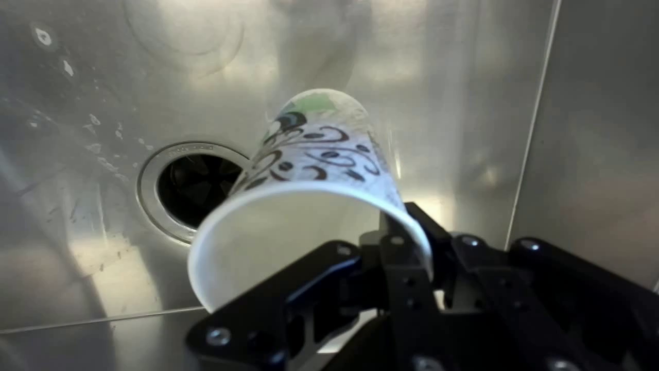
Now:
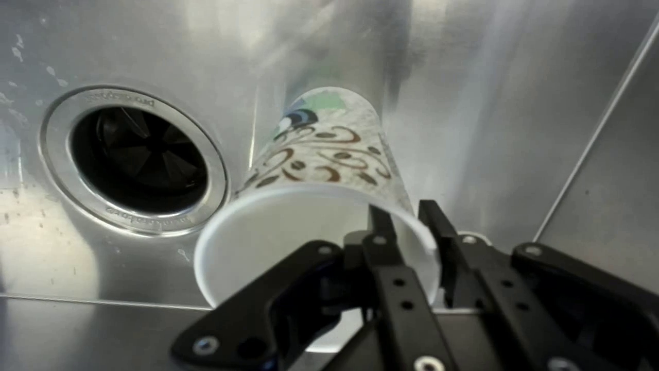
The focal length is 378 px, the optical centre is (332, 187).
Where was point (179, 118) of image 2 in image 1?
[231, 154]
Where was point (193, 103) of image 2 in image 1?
[240, 141]
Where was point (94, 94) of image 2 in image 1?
[171, 150]
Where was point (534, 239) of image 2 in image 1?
[518, 188]
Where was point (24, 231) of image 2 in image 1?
[131, 263]
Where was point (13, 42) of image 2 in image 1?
[116, 127]
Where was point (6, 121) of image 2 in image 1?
[114, 183]
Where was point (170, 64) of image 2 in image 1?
[220, 118]
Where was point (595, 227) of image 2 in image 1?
[554, 167]
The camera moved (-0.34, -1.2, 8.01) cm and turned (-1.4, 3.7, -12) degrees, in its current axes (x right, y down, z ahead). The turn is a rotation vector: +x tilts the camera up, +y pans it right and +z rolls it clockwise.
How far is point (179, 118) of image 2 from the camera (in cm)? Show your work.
Same point in image 1: (231, 154)
Lens distortion: small
With the camera's turn undone = (231, 154) rotated by (1.4, -3.7, 12) degrees = (214, 121)
Disparity in x = 214 - 179 = 35 px
Pixels from centre = 214 - 332 = -118 px
Depth = (focal length * move right - pixels from centre * move ahead) / disparity = (378 * (-0.34) - (-118) * 8.01) / 35 = (-128.52 - (-945.18)) / 35 = 816.66 / 35 = 23.3 cm
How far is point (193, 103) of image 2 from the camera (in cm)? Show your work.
Same point in image 1: (240, 141)
Lens distortion: small
With the camera's turn undone = (240, 141) rotated by (1.4, -3.7, 12) degrees = (226, 110)
Disparity in x = 226 - 193 = 33 px
Pixels from centre = 226 - 332 = -106 px
Depth = (focal length * move right - pixels from centre * move ahead) / disparity = (378 * (-0.34) - (-106) * 8.01) / 33 = (-128.52 - (-849.06)) / 33 = 720.54 / 33 = 21.8 cm
